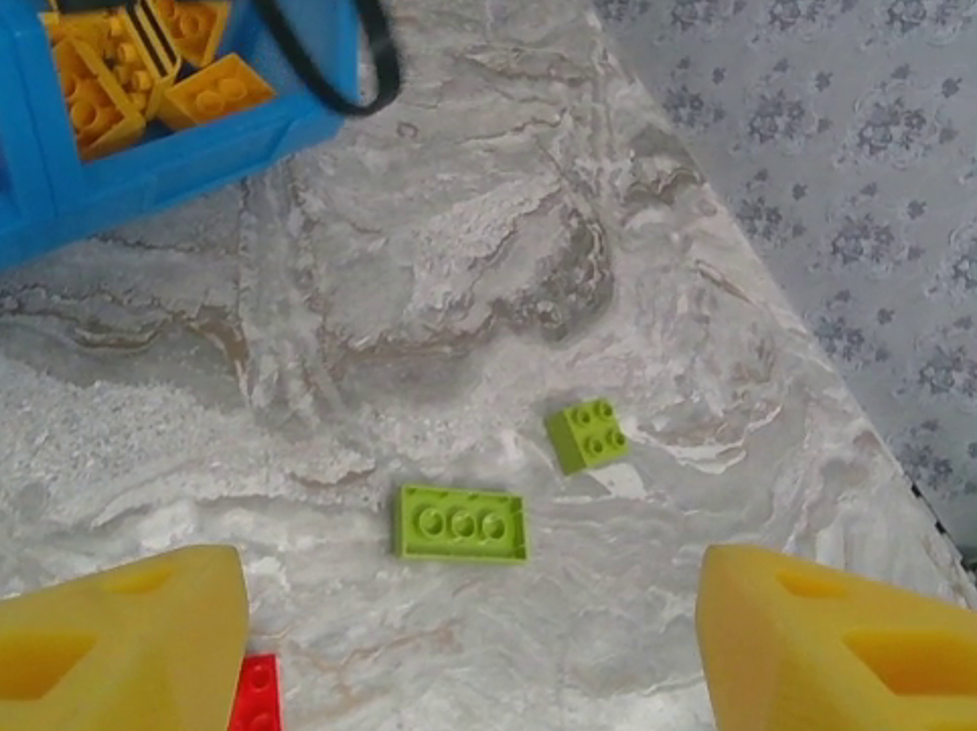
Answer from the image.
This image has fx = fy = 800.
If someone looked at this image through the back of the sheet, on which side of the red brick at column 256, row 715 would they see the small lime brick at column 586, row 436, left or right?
left

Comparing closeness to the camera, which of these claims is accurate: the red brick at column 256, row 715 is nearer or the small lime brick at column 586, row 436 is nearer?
the red brick is nearer

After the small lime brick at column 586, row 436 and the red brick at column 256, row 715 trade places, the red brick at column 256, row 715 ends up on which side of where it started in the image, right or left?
right

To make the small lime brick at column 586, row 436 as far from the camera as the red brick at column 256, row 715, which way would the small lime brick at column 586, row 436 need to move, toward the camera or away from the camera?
toward the camera

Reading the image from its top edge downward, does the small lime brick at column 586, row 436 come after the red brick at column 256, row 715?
no

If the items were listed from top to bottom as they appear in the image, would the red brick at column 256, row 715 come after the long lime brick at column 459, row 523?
yes

